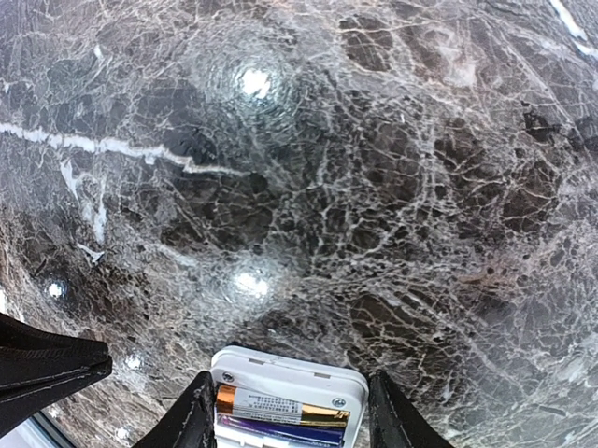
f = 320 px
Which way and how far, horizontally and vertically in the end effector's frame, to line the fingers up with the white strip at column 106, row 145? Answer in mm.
Shift 73 millimetres left and 68 millimetres up.
